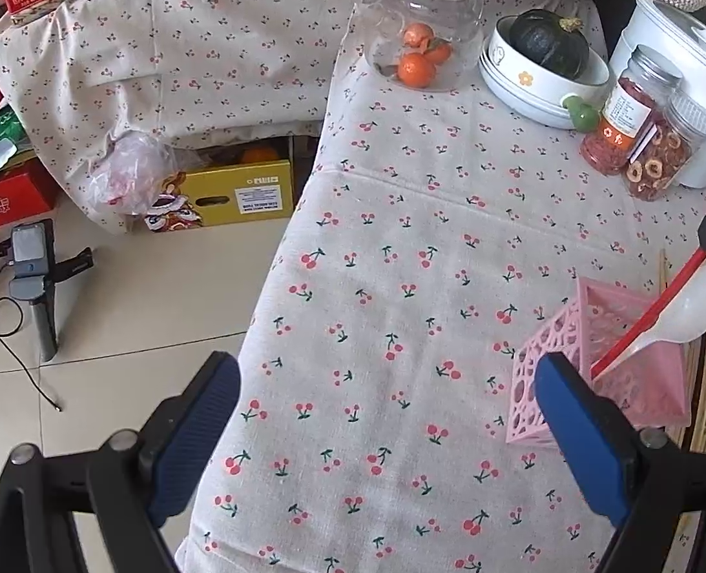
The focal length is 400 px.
The estimated distance from the point at [575, 148] to the white spoon at [688, 308] is 29 centimeters.
The white spoon at [688, 308] sits 15 centimeters from the camera.
Of the point at [188, 286] and the point at [575, 148], the one with the larger depth is the point at [188, 286].
Out of the point at [508, 398] and the point at [165, 38], the one further from the camera is the point at [165, 38].
Between the point at [188, 286] and the point at [560, 317], the distance is 56 centimeters.
Taking depth into account, the point at [165, 38] and the point at [391, 351] are 47 centimeters apart.
